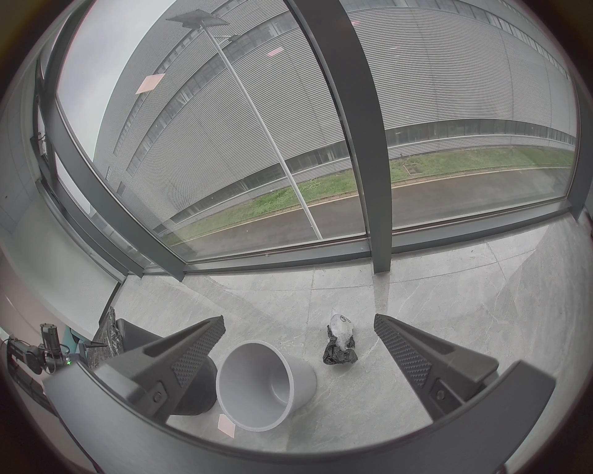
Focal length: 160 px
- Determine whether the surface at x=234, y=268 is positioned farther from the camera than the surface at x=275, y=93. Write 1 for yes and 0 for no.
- 1
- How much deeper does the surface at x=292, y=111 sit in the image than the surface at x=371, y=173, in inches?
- 2.6 inches
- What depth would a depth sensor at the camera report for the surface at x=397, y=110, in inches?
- 12.1 inches
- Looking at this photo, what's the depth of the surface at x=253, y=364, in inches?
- 15.9 inches
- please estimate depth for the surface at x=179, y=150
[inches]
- 18.3 inches
